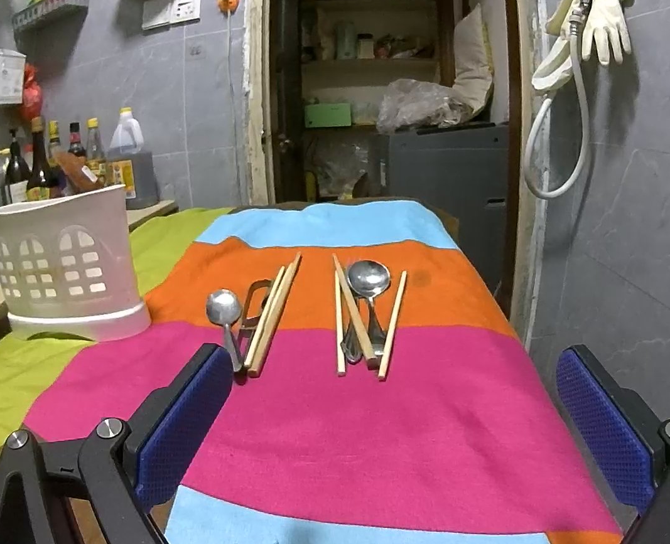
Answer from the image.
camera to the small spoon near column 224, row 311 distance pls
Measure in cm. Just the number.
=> 34.1
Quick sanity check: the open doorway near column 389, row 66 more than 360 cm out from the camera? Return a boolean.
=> False
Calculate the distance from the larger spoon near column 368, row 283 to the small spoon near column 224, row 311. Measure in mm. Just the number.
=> 142
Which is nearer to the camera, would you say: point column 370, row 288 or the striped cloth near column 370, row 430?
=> striped cloth near column 370, row 430
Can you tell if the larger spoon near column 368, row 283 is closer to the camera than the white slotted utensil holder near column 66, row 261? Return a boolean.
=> False
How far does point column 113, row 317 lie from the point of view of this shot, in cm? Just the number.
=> 30.3
